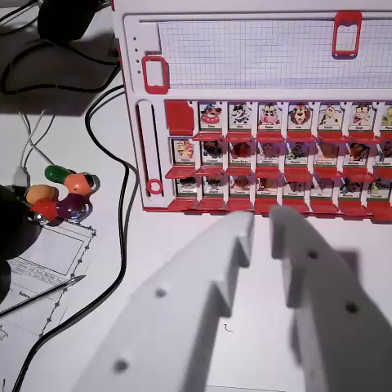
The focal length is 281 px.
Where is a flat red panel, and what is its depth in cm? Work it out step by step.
Position in the image: (179, 117)
Opposite edges: (179, 100), (179, 135)
Apparent size = 135 − 100 = 35 px
True size ≈ 3.5 cm
Distance from the camera = focal length × true size ÷ apparent size = 281 × 3.5 ÷ 35 = 28.1 cm
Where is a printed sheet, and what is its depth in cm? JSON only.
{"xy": [48, 261], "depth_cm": 32.8}
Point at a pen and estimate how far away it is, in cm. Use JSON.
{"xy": [37, 298], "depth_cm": 31.2}
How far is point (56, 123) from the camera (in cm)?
40.5
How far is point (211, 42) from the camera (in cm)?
26.5
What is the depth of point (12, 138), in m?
0.397
